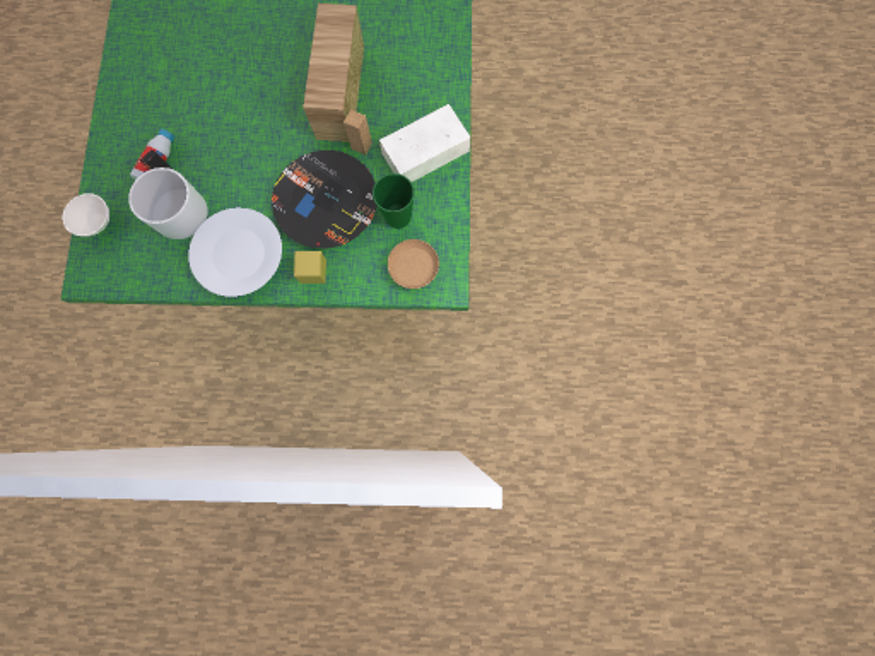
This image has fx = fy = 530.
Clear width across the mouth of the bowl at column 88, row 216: 88 mm
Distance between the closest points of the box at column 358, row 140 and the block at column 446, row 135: 31 mm
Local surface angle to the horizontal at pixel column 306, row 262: 0°
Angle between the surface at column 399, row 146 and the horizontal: 0°
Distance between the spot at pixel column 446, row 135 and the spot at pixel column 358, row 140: 188 mm
